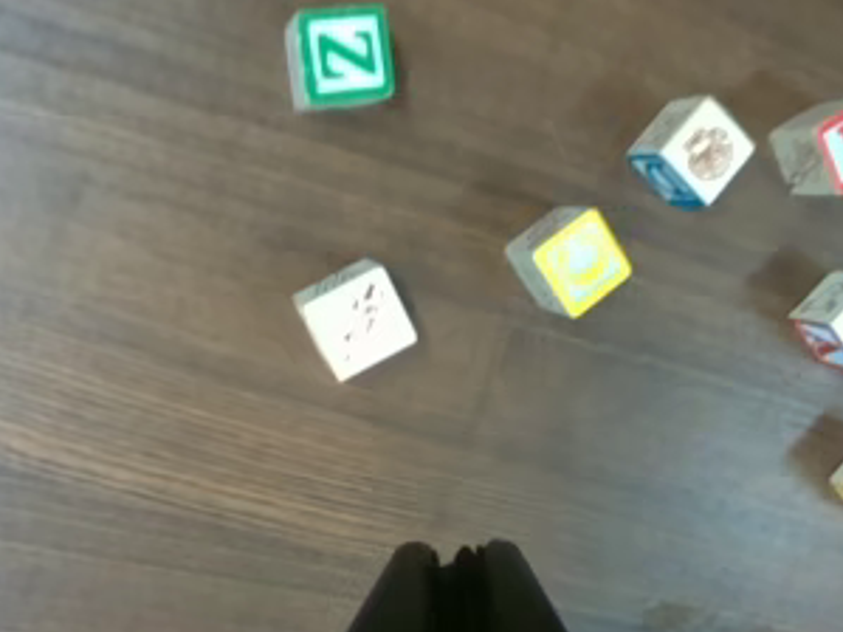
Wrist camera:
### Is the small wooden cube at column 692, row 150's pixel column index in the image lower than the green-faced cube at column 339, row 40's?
no

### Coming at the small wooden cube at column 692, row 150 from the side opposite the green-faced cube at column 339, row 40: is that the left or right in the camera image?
right

